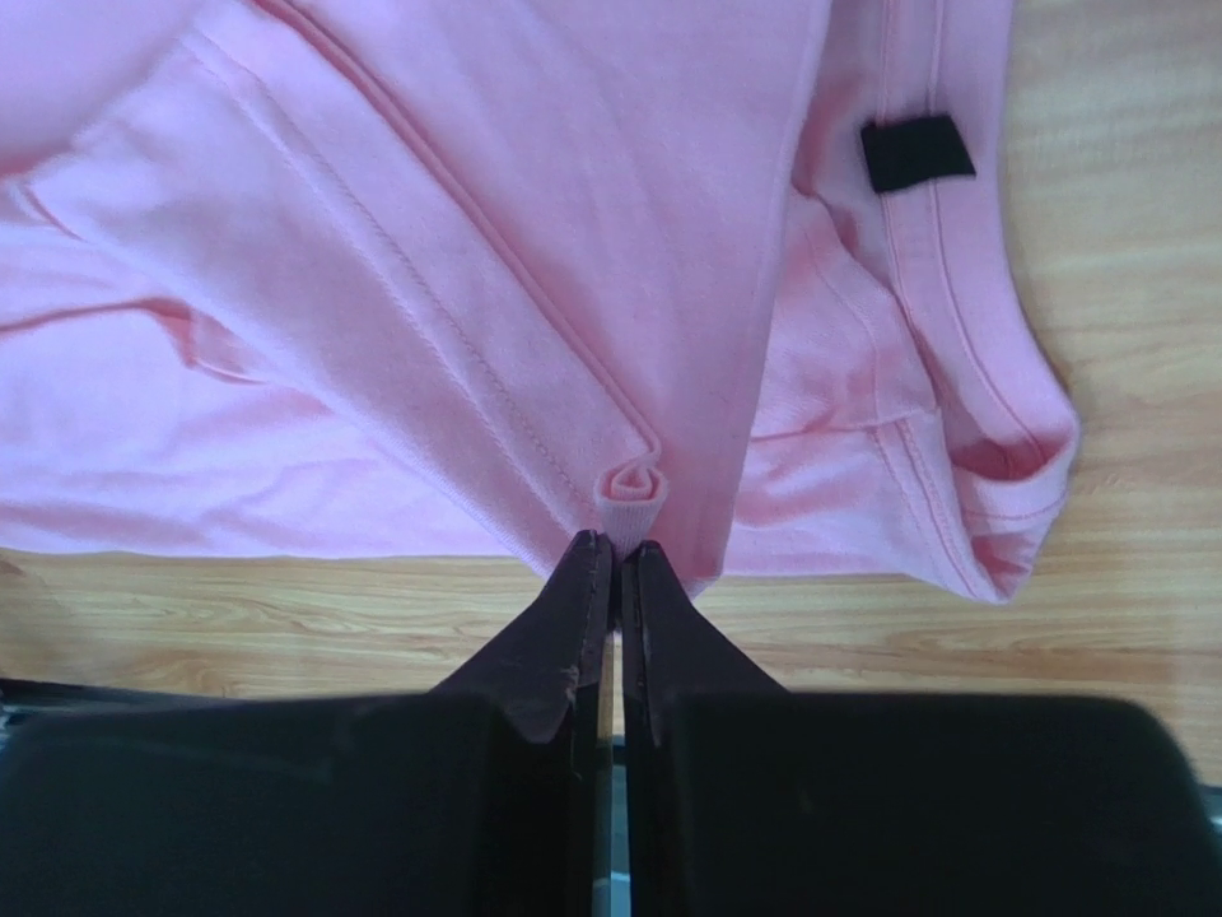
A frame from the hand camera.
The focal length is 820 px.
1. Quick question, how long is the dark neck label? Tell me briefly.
Measured along its longest side, the dark neck label is about 0.7 inches.
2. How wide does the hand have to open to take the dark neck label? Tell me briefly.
The dark neck label measures 0.5 inches across.
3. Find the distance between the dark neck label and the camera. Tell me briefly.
The dark neck label is at a depth of 6.4 inches.
